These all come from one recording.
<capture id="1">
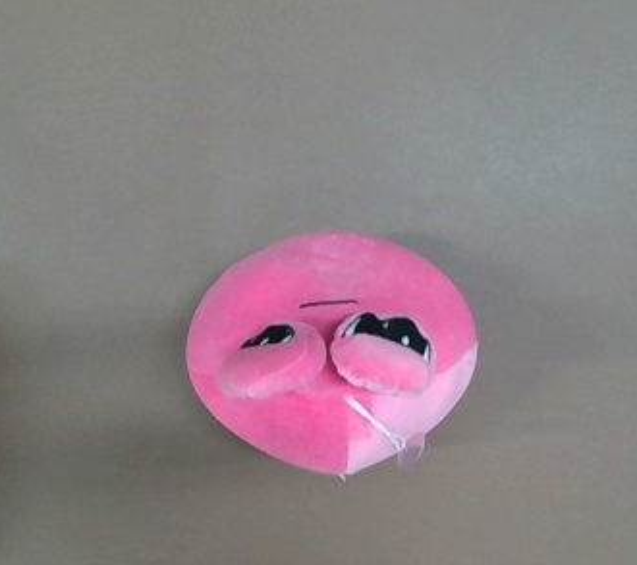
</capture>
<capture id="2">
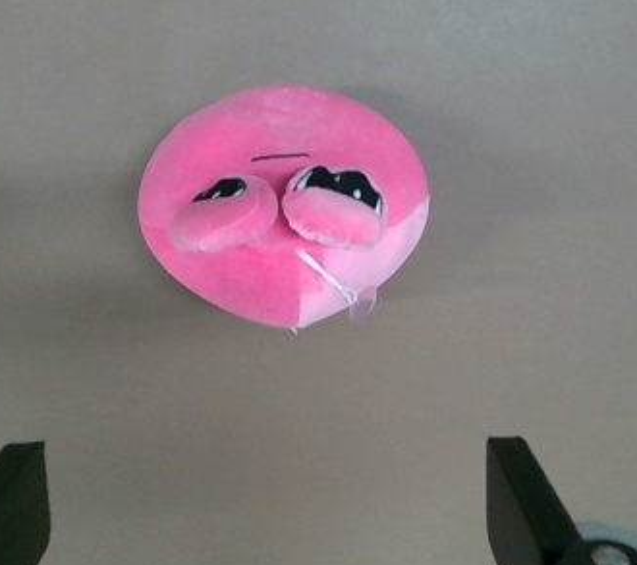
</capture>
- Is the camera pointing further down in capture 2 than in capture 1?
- Yes.
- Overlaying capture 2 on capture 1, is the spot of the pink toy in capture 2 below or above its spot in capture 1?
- Above.
